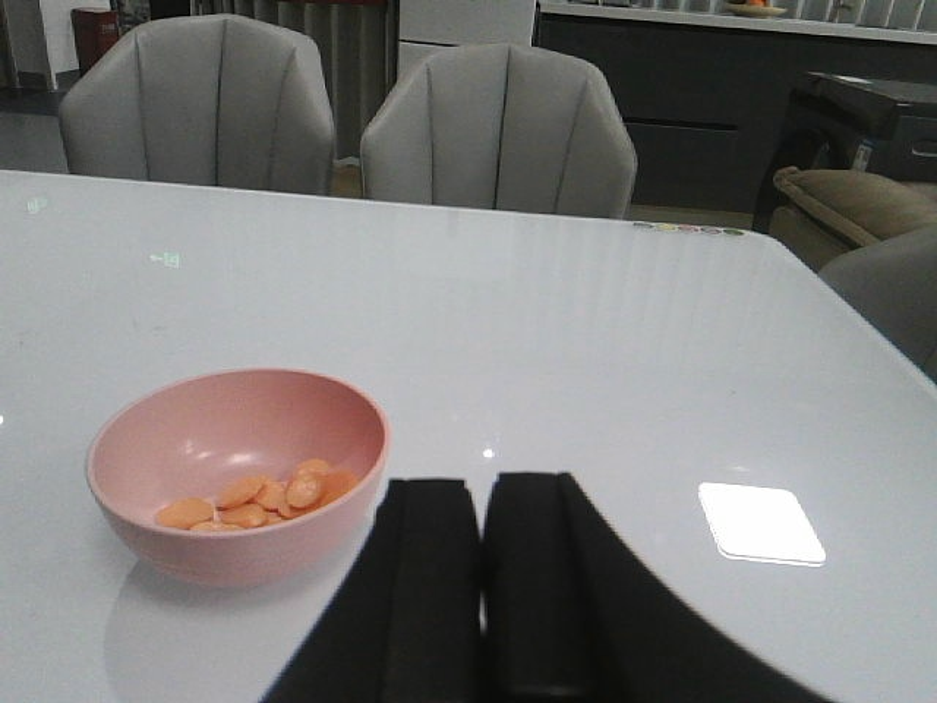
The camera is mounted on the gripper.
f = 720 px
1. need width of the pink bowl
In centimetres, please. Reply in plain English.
12 centimetres wide.
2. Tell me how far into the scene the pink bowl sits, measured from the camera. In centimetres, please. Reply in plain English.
Estimated at 39 centimetres.
